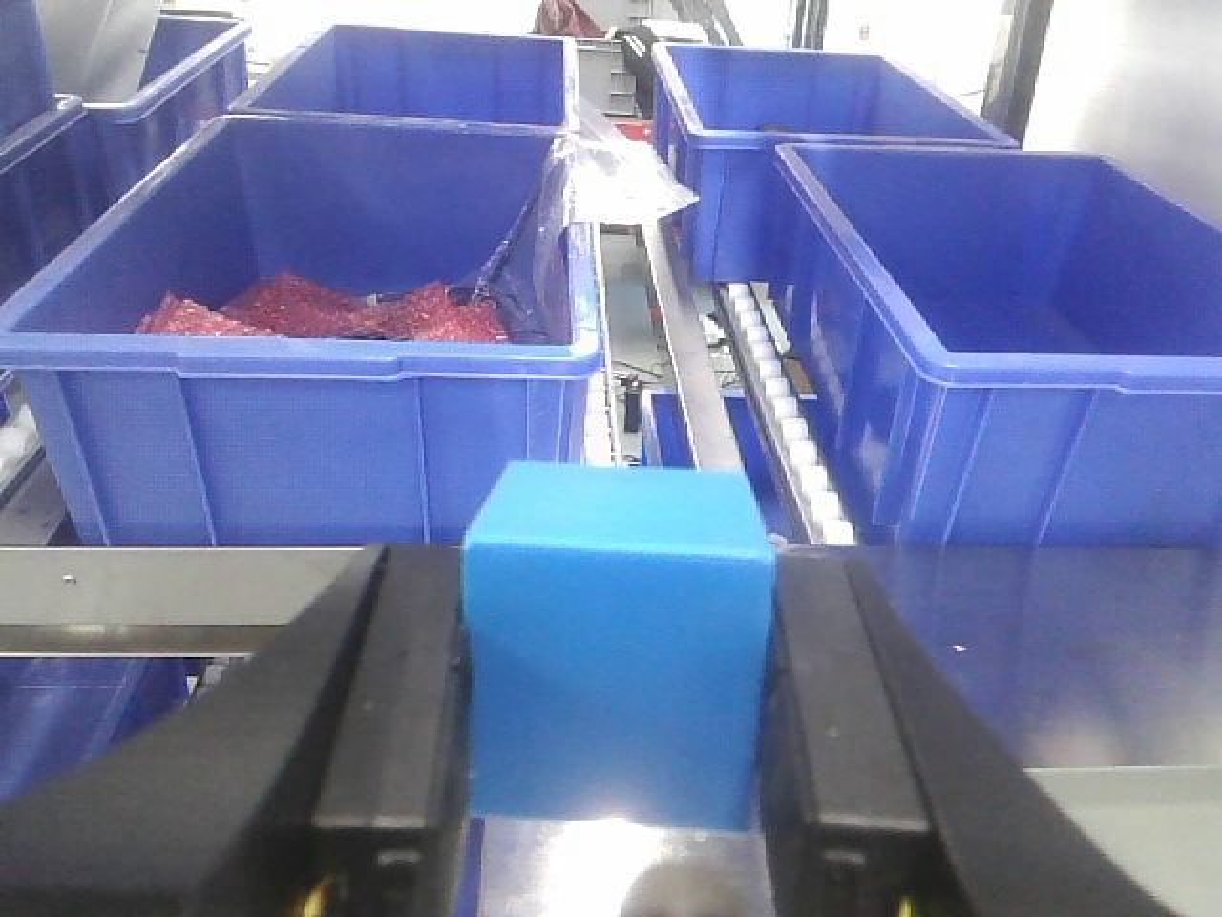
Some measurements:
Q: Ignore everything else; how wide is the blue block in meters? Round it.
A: 0.03 meters.
